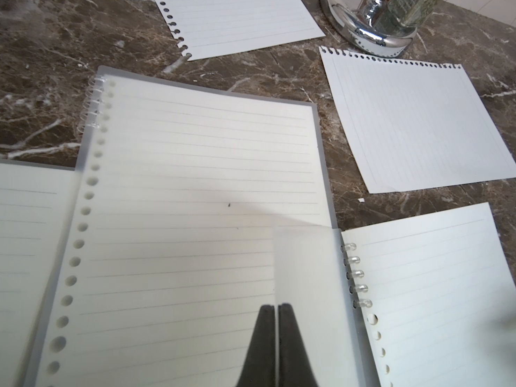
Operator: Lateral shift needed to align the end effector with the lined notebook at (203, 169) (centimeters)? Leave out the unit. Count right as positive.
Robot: -5.4
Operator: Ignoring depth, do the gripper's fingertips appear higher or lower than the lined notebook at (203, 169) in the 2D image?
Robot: lower
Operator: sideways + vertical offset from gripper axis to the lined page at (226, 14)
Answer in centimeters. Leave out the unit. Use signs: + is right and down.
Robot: [-5.2, -12.8]
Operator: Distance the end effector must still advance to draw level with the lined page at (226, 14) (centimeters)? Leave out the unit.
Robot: 24.9
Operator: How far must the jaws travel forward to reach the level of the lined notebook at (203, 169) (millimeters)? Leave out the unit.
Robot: 104
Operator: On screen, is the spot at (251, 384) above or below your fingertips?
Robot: below
